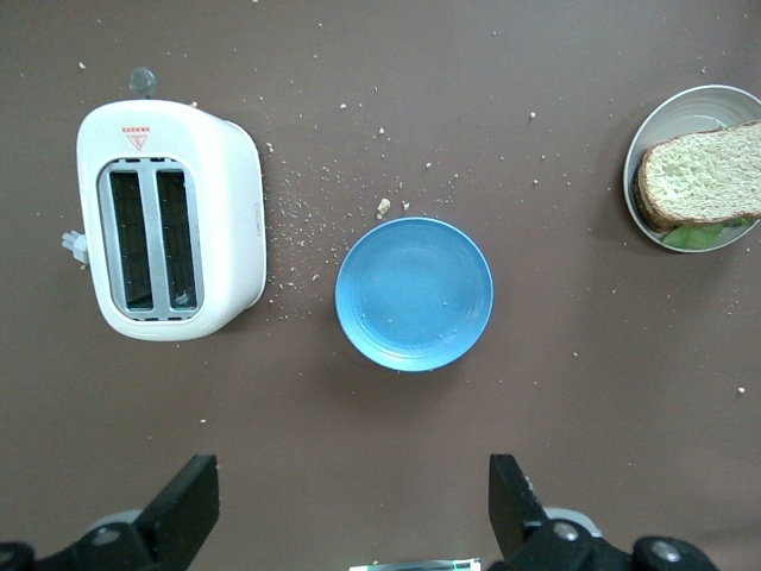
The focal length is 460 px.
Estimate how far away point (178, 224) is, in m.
0.432
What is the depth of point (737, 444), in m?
0.657
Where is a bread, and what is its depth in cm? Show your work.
Location: (696, 179)
Endpoints: (694, 133), (706, 224)
Size in the image = √((706 − 694)² + (224 − 133)²) = 92 px
Actual size ≈ 11.0 cm
Distance = focal length × actual size ÷ size in the image = 460 × 11.0 ÷ 92 = 55.0 cm
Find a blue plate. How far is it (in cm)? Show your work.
Location: (413, 288)
Endpoints: (335, 294), (492, 294)
Size in the image = 492 − 335 = 157 px
Actual size ≈ 19.7 cm
Distance = focal length × actual size ÷ size in the image = 460 × 19.7 ÷ 157 = 57.7 cm
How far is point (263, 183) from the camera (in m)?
0.567
